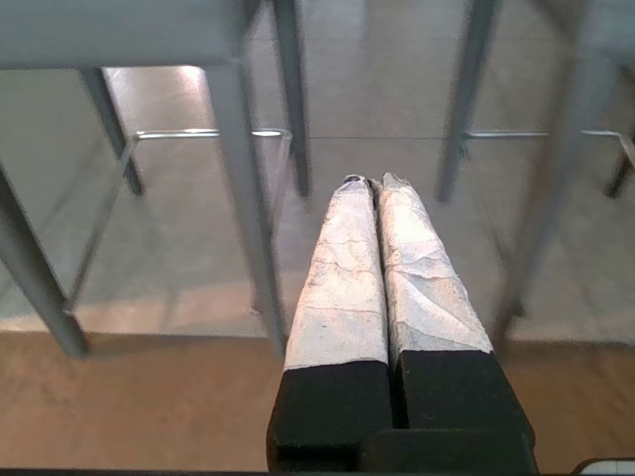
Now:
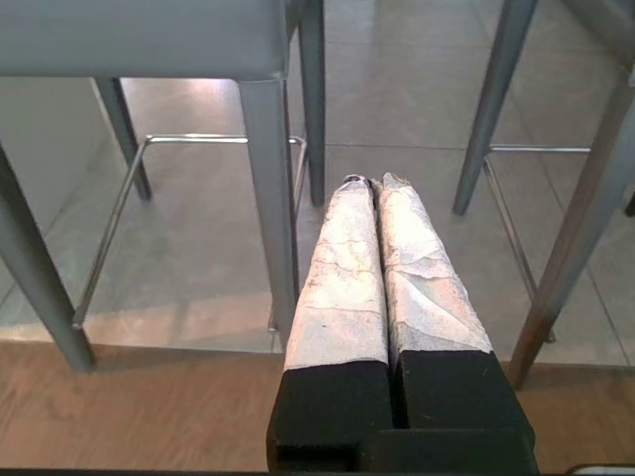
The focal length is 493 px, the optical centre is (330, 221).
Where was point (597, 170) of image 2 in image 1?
[551, 147]
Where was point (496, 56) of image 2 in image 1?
[467, 43]
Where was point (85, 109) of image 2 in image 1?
[78, 110]
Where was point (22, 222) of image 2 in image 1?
[10, 212]
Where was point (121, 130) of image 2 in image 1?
[111, 127]
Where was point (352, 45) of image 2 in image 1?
[341, 41]
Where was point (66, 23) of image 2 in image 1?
[36, 18]
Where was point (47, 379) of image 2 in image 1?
[43, 366]
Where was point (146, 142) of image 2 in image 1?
[136, 139]
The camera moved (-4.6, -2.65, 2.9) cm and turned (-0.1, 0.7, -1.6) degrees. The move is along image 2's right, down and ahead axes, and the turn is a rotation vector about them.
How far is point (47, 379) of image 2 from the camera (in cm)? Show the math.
Same point in image 1: (43, 366)
Lens distortion: small
With the camera's turn undone = (43, 366) rotated by (0.1, -0.7, 1.6) degrees = (31, 358)
Disparity in y = 358 - 379 = -21 px
Pixels from centre = 358 - 221 = 137 px
Depth = (focal length · move down - pixels from centre · move ahead) / disparity = (493 · (-2.65) - 137 · 2.9) / (-21) = (-1306.45 - 397.3) / (-21) = -1703.75 / (-21) = 81.1 cm
